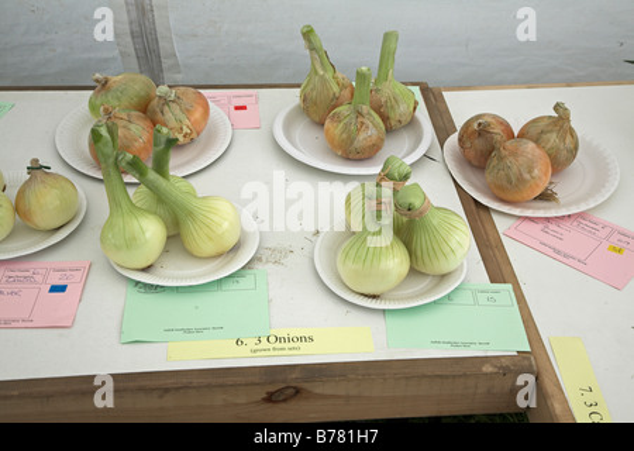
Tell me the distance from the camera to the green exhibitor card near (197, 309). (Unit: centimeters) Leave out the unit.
98.0
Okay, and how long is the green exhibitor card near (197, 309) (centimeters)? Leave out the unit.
15.3
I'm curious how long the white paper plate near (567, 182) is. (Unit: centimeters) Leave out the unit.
20.2
